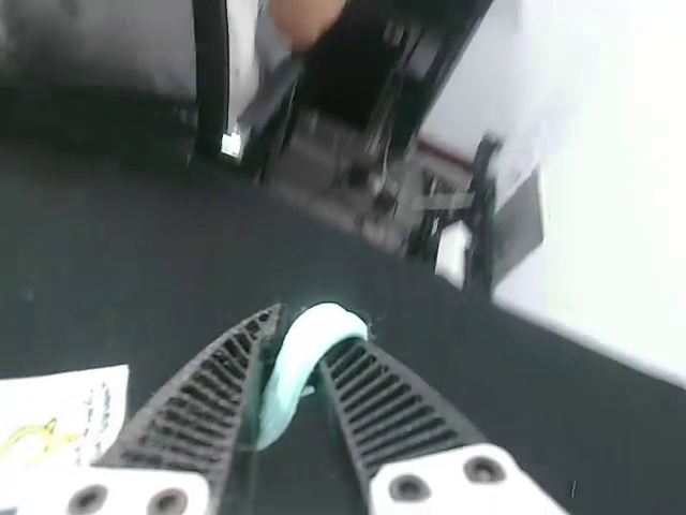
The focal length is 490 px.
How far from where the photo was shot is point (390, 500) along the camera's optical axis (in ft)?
0.246

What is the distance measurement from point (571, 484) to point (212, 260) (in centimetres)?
35.1

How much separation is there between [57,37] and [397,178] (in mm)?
1465

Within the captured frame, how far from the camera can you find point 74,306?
361 mm

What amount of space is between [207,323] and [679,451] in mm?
447

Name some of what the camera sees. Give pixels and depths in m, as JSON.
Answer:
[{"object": "white printed card", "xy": [59, 420], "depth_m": 0.313}]

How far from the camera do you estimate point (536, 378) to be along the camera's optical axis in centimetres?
45.2

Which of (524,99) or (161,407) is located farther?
(524,99)

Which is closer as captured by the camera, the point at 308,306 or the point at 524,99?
the point at 308,306

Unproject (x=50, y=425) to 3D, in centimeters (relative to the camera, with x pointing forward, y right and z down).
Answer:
(31.0, -18.1, 11.0)

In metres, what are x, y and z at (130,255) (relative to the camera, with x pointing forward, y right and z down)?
(0.400, -0.169, 0.003)

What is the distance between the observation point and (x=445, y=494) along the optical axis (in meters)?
0.074

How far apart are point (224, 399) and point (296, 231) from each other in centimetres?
37.4

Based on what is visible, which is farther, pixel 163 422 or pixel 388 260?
pixel 388 260

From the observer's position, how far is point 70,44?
20.73 inches

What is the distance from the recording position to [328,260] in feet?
1.510

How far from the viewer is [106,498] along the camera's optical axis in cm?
7.2

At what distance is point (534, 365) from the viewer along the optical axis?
46.0 cm
